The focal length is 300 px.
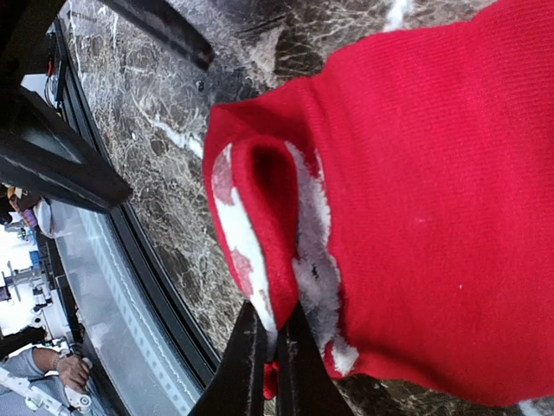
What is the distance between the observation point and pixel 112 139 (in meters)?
0.183

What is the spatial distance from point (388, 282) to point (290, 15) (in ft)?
0.251

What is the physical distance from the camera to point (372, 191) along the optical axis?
6.0 cm

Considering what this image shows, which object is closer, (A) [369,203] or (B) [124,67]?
(A) [369,203]

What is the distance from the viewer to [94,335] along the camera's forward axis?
1.405ft

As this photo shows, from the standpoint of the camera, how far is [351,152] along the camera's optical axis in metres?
0.062

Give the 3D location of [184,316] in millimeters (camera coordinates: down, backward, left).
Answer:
(60, -153, 46)

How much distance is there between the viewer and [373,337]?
0.221 feet

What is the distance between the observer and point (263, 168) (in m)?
0.069

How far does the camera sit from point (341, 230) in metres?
0.069

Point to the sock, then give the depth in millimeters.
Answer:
(415, 191), 53 millimeters

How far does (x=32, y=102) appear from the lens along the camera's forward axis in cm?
7.2

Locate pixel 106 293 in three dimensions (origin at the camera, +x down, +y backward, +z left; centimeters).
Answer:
(8.6, -26.4, 16.5)

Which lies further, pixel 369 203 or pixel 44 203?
pixel 44 203

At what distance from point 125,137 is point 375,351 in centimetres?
17.2

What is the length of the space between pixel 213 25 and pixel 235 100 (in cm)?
3.4

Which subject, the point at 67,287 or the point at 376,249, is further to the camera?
the point at 67,287

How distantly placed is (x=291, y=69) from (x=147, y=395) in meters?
0.341
